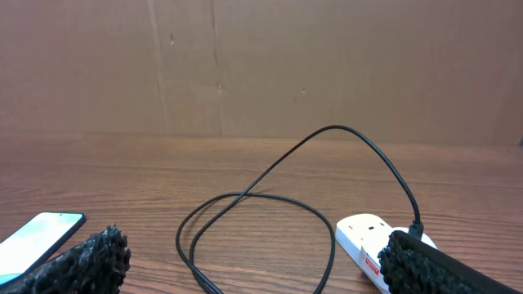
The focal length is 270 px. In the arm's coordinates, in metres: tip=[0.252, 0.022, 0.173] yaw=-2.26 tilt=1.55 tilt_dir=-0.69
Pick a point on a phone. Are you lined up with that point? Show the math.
Phone: pixel (29, 246)
Spot straight below the gripper: below the picture
Gap right in the picture ≈ -0.293 m
Gap up in the picture ≈ 0.171 m
Picture right, in the arm's axes = (cos(yaw), sin(yaw)) = (cos(-2.26), sin(-2.26)) = (-0.636, -0.772)
Picture up, in the arm's axes = (-sin(yaw), cos(yaw)) = (0.772, -0.636)
Move = gap right × picture right + gap up × picture up = -0.293 × (-0.636, -0.772) + 0.171 × (0.772, -0.636) = (0.318, 0.117) m
Target = tip + move = (0.252, 0.022) + (0.318, 0.117) = (0.570, 0.139) m
Distance to move = √(0.318² + 0.117²) = 0.339 m
Lined up (within 0.02 m)? 0.339 ≥ 0.02, so no
